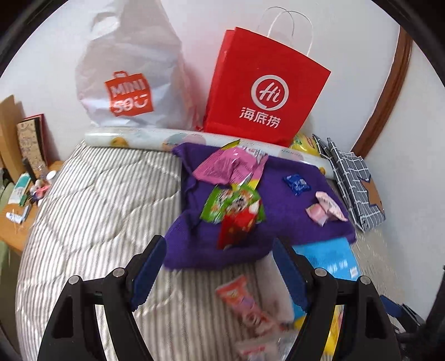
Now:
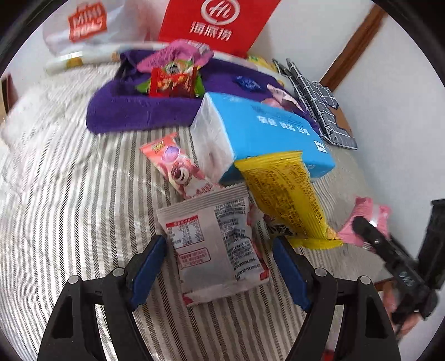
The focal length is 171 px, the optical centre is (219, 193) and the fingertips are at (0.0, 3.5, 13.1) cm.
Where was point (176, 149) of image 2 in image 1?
[250, 302]
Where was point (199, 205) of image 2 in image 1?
[266, 340]
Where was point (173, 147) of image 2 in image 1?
[247, 299]
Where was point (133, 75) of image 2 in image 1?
[192, 188]
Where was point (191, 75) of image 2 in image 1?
[256, 214]
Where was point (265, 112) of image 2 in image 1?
[318, 261]
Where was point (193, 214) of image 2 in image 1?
[262, 345]
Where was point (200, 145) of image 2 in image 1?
[265, 292]
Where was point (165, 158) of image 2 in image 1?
[241, 307]
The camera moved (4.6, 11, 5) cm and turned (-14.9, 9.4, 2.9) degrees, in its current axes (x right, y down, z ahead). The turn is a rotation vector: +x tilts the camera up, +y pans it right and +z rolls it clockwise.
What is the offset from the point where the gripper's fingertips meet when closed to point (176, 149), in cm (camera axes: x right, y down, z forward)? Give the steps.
In image 1: (250, 302)
Lens distortion: too large to triangulate
Depth ~ 13.6 cm
Right of the camera ~ -3.6 cm
Down from the camera ~ -3.6 cm
Offset = (right, down, depth) - fingertips = (-3.6, -3.6, 13.6) - (0.0, 3.5, 13.1) = (-3.6, -7.1, 0.5) cm
Between the fingers? no
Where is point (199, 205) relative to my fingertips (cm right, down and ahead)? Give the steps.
In image 1: (266, 340)
Lens distortion: too large to triangulate
Depth ~ 11.4 cm
Right of the camera = (x - centre x) * depth / focal length = (199 - 219) * 11.4 / 171 = -1.3 cm
Down from the camera = (y - centre y) * depth / focal length = (205 - 193) * 11.4 / 171 = 0.8 cm
Offset = (right, down, depth) - fingertips = (-1.3, 0.8, 11.4) - (0.0, 3.5, 13.1) = (-1.3, -2.7, -1.7) cm
Between the fingers? no
